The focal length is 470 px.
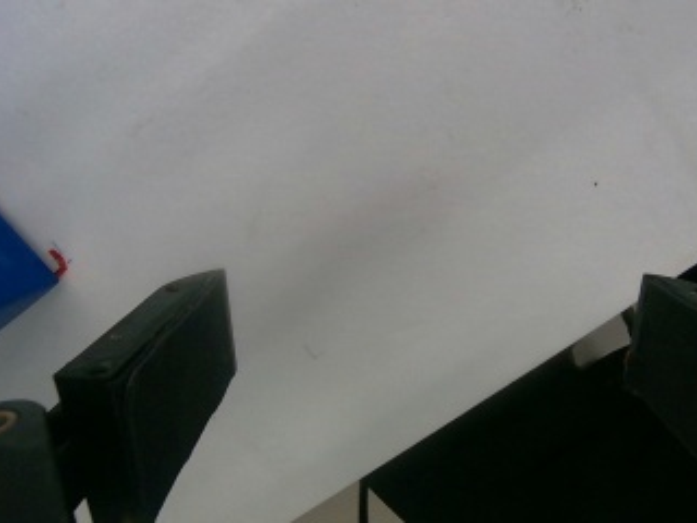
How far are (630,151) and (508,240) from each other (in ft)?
0.193

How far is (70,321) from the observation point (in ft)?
0.632

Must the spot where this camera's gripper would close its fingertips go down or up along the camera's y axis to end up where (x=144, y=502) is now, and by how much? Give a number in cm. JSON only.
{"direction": "down", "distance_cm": 2.6}

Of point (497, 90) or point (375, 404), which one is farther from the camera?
point (375, 404)

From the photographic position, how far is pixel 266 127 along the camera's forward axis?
0.578 ft

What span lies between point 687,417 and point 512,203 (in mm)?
117

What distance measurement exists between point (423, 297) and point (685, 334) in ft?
0.386

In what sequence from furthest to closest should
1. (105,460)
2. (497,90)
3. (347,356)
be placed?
(347,356)
(497,90)
(105,460)

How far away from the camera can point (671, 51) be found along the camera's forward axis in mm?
170

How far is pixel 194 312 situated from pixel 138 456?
0.083ft

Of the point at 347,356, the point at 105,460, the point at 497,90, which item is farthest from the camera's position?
the point at 347,356

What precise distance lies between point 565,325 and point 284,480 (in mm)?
139

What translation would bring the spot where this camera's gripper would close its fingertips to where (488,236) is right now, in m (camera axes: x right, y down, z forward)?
(0.038, -0.018, 0.072)

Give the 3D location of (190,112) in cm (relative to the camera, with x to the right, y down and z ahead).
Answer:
(-5.7, -5.4, 17.5)

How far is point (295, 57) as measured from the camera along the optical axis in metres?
0.171

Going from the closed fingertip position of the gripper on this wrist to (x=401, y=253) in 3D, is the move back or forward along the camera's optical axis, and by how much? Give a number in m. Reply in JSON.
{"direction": "forward", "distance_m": 0.074}

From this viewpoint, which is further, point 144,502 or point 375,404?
point 375,404

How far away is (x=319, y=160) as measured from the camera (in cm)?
17.9

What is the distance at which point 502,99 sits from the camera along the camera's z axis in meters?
0.173

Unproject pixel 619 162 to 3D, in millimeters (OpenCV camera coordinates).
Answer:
(107, -39, 179)

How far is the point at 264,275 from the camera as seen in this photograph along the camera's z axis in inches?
7.43

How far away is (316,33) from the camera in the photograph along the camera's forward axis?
0.169 meters

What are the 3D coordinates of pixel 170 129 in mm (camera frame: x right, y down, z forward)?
(-64, -48, 176)

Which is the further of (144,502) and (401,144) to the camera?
(401,144)

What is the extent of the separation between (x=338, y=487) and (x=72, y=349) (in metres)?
0.125

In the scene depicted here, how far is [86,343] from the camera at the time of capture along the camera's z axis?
7.67 inches

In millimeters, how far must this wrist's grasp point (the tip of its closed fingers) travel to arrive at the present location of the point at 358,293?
79
